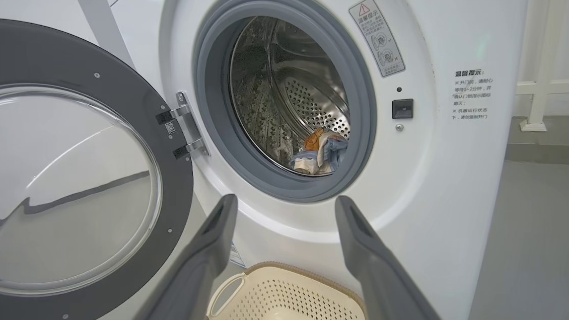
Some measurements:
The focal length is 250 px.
Q: distance between the spot at (280, 315) and the spot at (274, 294)? (in cm) Round it. Don't use digits. five centimetres
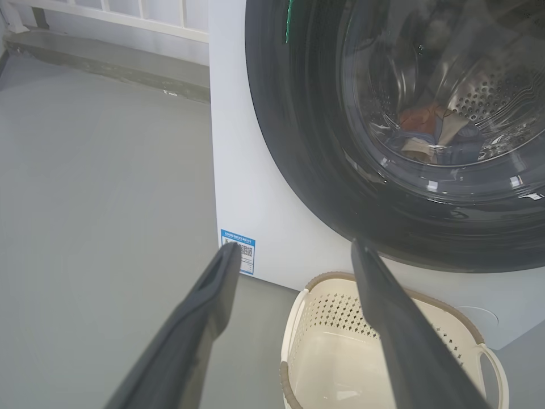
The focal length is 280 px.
Q: distance between the spot at (317, 224) and the spot at (313, 396)? (in cm) Round it. Don't use digits. twenty-seven centimetres
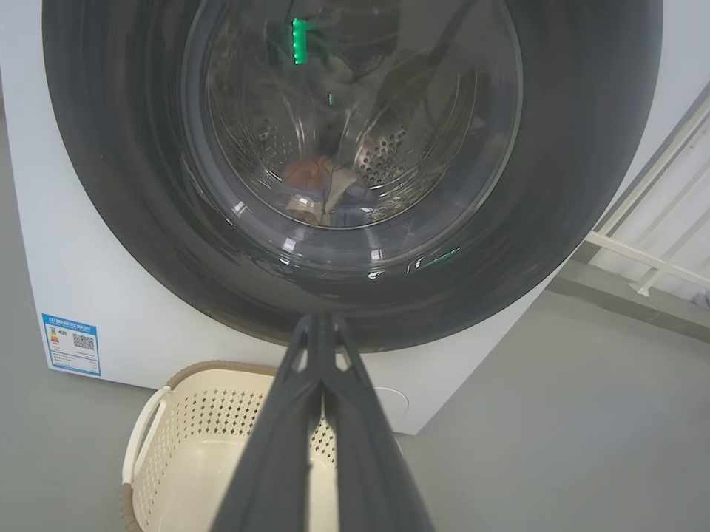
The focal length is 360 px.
Q: distance between the spot at (7, 277) and the spot at (98, 289)? (in cm) Round it. Don't use digits. thirty-five centimetres
